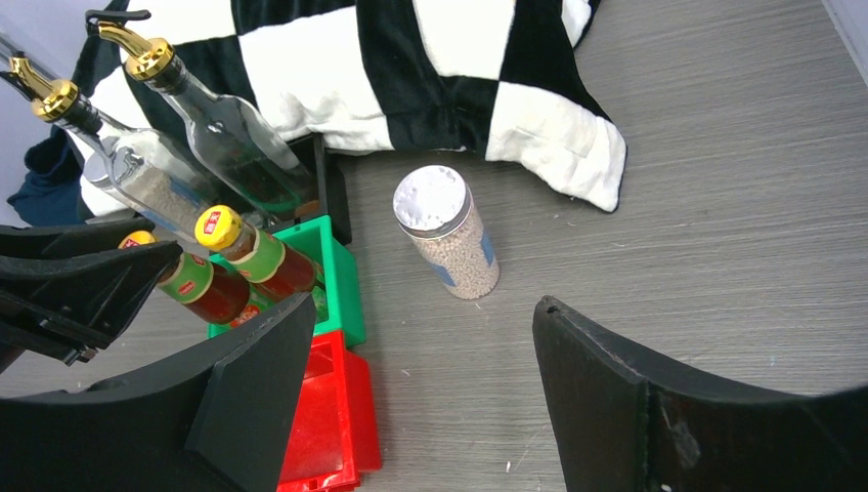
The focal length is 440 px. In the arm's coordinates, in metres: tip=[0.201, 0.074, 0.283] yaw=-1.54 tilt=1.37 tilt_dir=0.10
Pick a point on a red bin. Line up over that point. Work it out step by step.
Red bin: at (342, 390)
Going straight down, the gripper lands at: (519, 413)
Error right in the picture ≈ -0.131 m
Error up in the picture ≈ 0.013 m
Picture right, in the arm's axes = (cos(yaw), sin(yaw)) = (cos(-1.54), sin(-1.54)) = (0.031, -1.000)
Picture up, in the arm's axes = (-sin(yaw), cos(yaw)) = (1.000, 0.031)
Move = error right * picture right + error up * picture up = -0.131 * (0.031, -1.000) + 0.013 * (1.000, 0.031) = (0.009, 0.131) m
Target = tip + move = (0.201, 0.074) + (0.009, 0.131) = (0.210, 0.205) m
Length of the move = sqrt(0.009^2 + 0.131^2) = 0.131 m
Lined up before moving (within 0.02 m)? 0.131 >= 0.02, so no
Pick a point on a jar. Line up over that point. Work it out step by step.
Jar: at (438, 217)
Going straight down, the gripper lands at: (519, 413)
Error right in the picture ≈ -0.029 m
Error up in the picture ≈ 0.114 m
Picture right, in the arm's axes = (cos(yaw), sin(yaw)) = (cos(-1.54), sin(-1.54)) = (0.031, -1.000)
Picture up, in the arm's axes = (-sin(yaw), cos(yaw)) = (1.000, 0.031)
Move = error right * picture right + error up * picture up = -0.029 * (0.031, -1.000) + 0.114 * (1.000, 0.031) = (0.113, 0.033) m
Target = tip + move = (0.201, 0.074) + (0.113, 0.033) = (0.314, 0.107) m
Length of the move = sqrt(0.113^2 + 0.033^2) = 0.118 m
Lined up before moving (within 0.02 m)? 0.118 >= 0.02, so no
